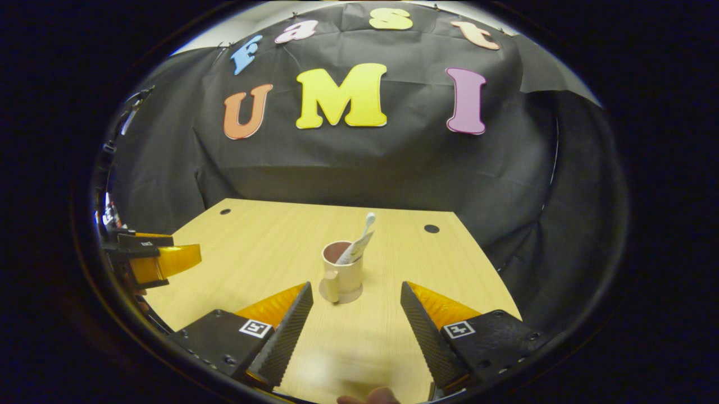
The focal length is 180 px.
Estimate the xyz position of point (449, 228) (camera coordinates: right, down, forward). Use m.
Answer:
(0.307, 0.085, 0.566)

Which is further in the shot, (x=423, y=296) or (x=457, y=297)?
(x=457, y=297)

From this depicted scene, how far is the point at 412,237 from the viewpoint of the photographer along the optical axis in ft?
1.725

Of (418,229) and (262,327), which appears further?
(418,229)

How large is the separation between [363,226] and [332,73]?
0.665 meters

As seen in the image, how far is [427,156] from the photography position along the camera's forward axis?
58.9 centimetres

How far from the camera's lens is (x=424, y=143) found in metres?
0.567

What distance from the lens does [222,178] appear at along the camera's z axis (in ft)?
2.393

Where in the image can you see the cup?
(342, 275)

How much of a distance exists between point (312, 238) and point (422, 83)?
2.293 feet

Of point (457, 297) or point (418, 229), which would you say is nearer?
point (457, 297)

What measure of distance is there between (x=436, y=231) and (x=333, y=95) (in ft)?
2.174

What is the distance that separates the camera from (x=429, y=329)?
71mm

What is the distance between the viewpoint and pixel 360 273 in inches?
12.64

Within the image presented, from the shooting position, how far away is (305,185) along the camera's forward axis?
0.701m

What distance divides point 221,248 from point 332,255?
1.245 ft

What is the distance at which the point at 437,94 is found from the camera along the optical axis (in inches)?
18.42

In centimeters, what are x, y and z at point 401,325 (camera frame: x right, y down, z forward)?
(7.3, 24.4, 25.3)
